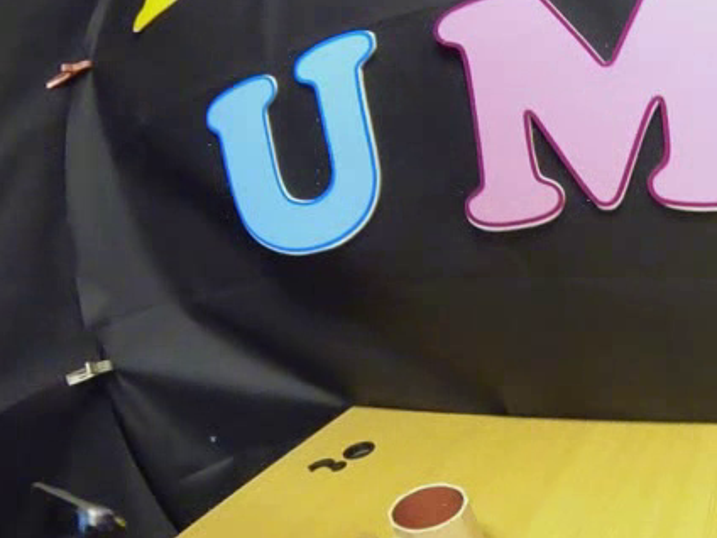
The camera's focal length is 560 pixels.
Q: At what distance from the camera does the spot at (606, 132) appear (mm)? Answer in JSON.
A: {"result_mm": 493}
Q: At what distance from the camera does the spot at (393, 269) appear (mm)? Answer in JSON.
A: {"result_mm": 720}
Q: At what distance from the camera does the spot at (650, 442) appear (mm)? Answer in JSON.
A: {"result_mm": 548}
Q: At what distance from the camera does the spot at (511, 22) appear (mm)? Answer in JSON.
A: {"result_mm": 525}
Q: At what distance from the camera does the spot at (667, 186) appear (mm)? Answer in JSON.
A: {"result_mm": 471}
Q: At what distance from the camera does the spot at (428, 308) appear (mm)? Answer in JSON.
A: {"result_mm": 712}
